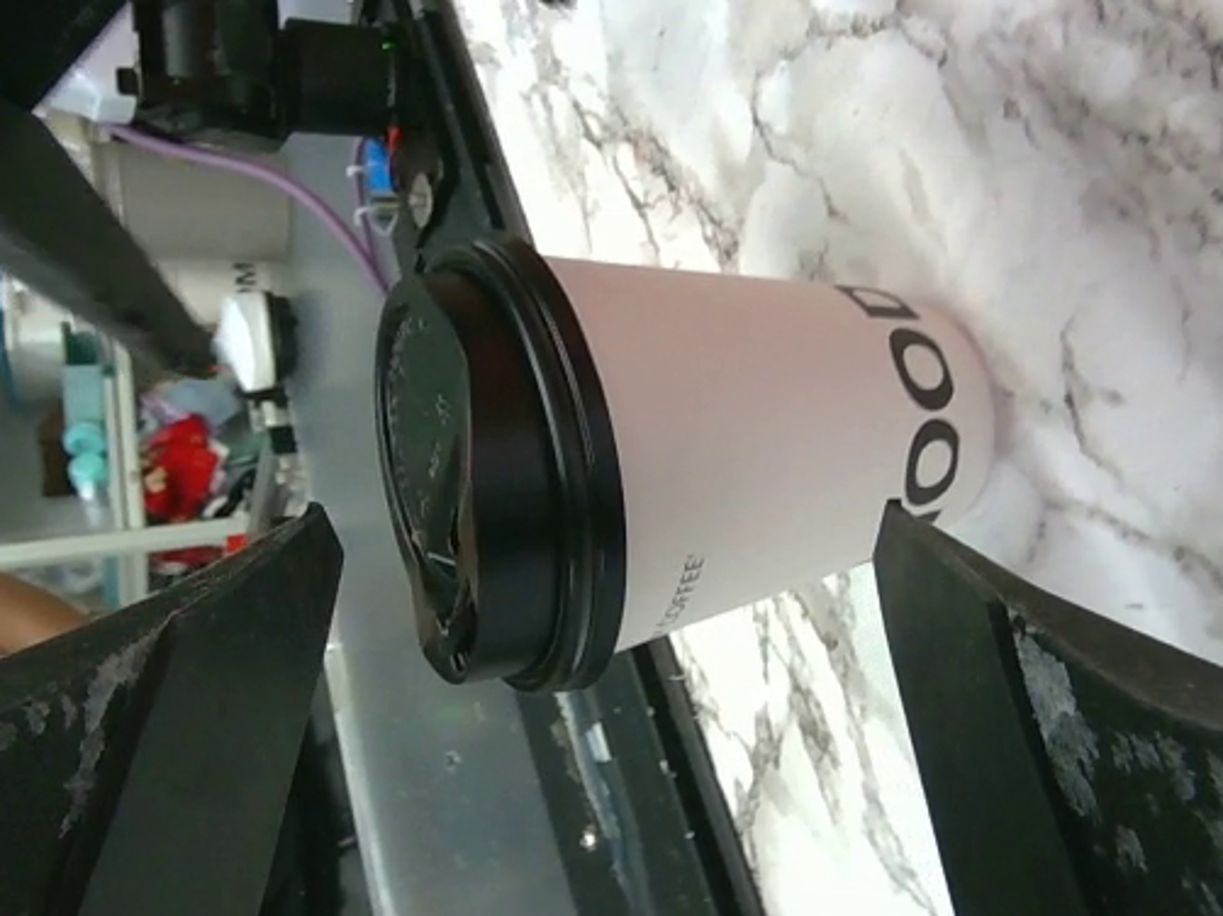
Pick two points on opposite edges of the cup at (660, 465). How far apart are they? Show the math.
True size ≈ 13.7 cm
Opposite edges: (383, 465), (990, 465)
Apparent size = 990 − 383 = 607 px
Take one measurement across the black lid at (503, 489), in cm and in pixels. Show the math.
True size ≈ 8.1 cm
Opposite edges: (463, 247), (537, 687)
Apparent size = √((537 − 463)² + (687 − 247)²) = 446 px
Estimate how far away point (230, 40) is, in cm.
47.8
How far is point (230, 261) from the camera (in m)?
0.932
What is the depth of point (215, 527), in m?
2.071
